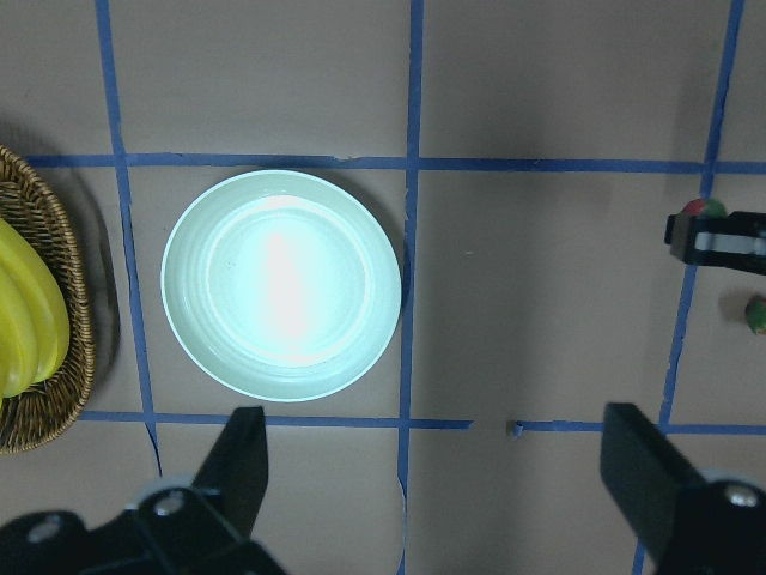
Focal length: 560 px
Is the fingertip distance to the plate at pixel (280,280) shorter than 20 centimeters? No
